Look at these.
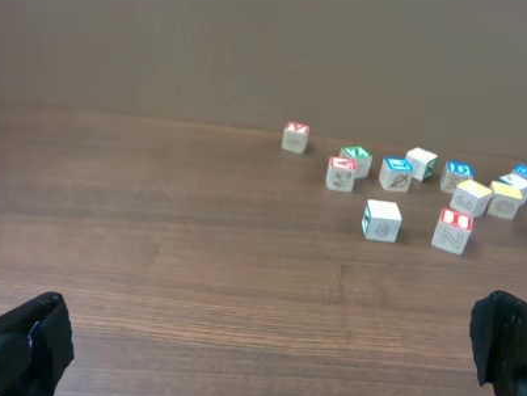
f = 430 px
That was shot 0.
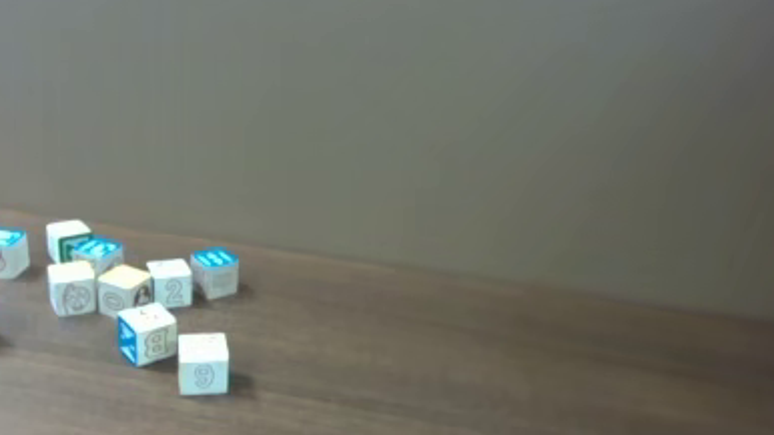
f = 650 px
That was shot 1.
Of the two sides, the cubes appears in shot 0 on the right.
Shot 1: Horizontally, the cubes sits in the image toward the left.
